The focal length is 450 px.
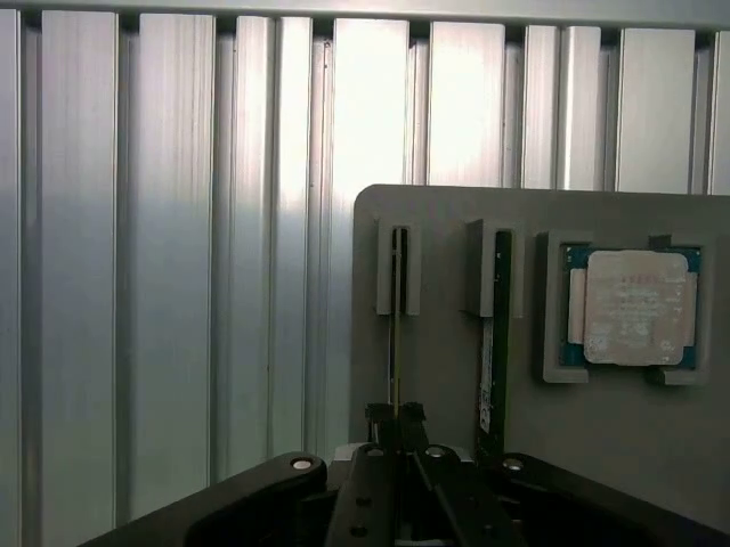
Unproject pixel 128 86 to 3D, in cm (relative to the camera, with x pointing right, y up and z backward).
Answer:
(-9.8, 8.1, -18.5)

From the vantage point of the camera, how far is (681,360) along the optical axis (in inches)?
6.72

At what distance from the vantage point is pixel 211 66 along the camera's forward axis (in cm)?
18.5

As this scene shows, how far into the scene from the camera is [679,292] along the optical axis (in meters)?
0.167

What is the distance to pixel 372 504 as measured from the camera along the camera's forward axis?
0.273 ft

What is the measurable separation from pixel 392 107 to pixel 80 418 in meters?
0.184

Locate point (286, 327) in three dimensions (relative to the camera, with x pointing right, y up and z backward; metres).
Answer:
(-0.032, -0.020, -0.187)

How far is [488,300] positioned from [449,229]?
0.035 m

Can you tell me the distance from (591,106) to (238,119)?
0.147 meters

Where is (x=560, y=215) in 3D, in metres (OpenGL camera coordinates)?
(0.079, 0.025, -0.178)

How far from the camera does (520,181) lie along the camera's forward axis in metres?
0.187

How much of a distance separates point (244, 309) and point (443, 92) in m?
0.122

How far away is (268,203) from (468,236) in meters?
0.083

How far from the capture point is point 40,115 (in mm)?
185

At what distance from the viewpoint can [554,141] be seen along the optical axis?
0.187 m

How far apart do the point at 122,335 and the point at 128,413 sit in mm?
33

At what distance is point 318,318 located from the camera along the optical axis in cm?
18.7

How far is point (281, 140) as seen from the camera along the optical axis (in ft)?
0.609
